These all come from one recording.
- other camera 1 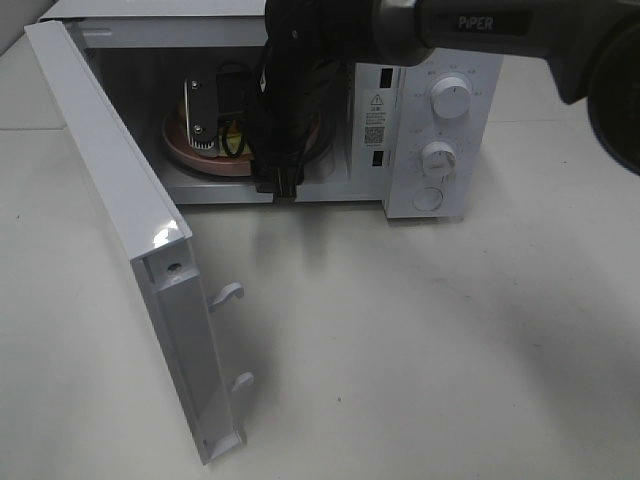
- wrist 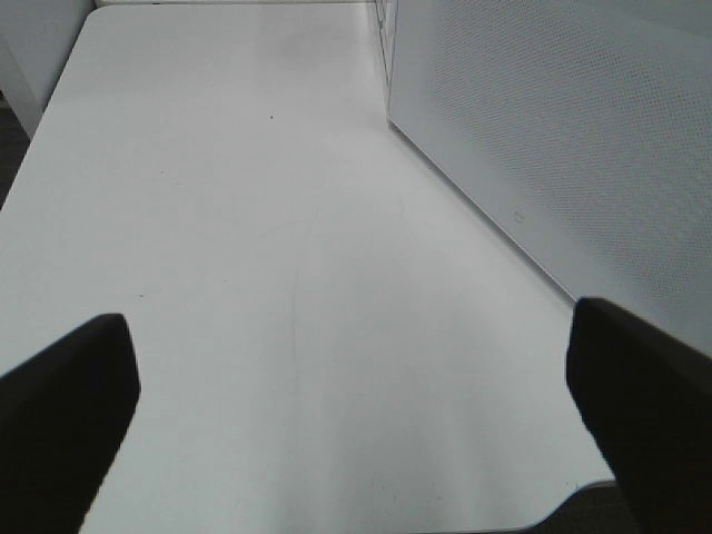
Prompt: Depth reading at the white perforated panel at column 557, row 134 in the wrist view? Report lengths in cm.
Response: 34.7 cm

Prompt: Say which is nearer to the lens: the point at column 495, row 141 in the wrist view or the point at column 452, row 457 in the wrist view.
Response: the point at column 452, row 457 in the wrist view

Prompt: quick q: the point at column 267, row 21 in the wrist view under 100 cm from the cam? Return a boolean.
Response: true

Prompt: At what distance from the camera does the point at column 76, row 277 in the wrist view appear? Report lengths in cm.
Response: 42.6 cm

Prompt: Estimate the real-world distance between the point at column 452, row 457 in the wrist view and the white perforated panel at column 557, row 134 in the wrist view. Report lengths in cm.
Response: 21.3 cm

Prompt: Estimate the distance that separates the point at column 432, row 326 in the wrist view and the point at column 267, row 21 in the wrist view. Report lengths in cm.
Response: 44.0 cm

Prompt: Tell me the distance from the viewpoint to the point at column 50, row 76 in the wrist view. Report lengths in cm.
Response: 57.2 cm

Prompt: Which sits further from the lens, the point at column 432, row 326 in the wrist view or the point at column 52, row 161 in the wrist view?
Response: the point at column 52, row 161 in the wrist view

